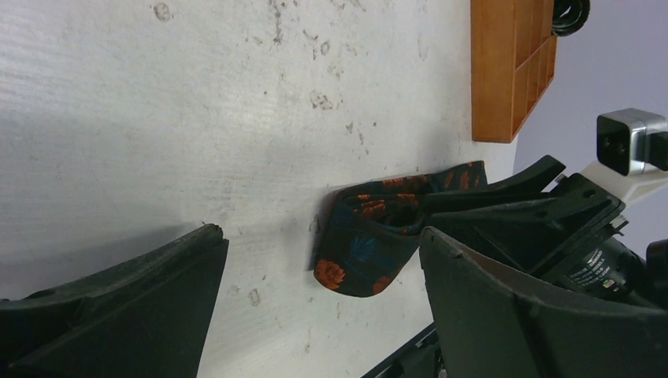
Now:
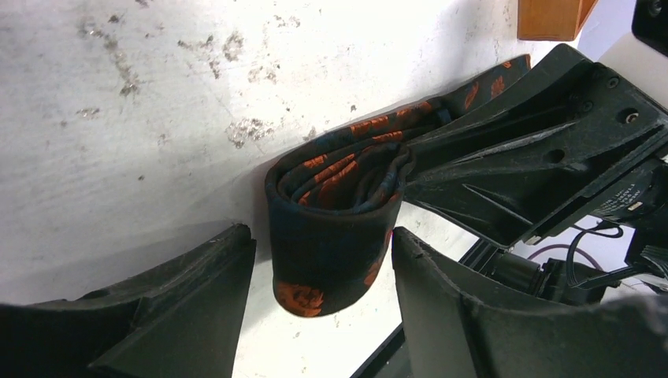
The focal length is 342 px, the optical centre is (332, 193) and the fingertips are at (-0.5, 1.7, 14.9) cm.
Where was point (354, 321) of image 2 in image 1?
[349, 323]
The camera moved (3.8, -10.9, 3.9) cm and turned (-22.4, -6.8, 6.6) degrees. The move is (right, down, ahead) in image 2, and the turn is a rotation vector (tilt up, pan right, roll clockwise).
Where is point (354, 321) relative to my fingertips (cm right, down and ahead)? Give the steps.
In image 1: (349, 323)
Lens distortion: small
Without the rotation = (349, 323) rotated by (22.4, 6.8, -6.6) degrees = (395, 180)
Parallax in y = 180 − 321 = -141 px
Pixels from centre = 180 − 193 = -13 px
Depth = (focal length × move down − pixels from centre × move ahead) ÷ parallax = (342 × (-10.9) − (-13) × 3.9) ÷ (-141) = (-3727.8 − (-50.7)) ÷ (-141) = -3677.1 ÷ (-141) = 26.1 cm
Right of the camera = (x − centre x) × depth ÷ focal length = (354 − 332) × 26.1 ÷ 342 = 1.7 cm
Down from the camera = (y − centre y) × depth ÷ focal length = (321 − 193) × 26.1 ÷ 342 = 9.8 cm
From the fingertips = (right, down, depth) − fingertips = (1.7, 9.8, 26.1) − (-0.5, 1.7, 14.9) = (2.2, 8.1, 11.2) cm
Between the fingers? no
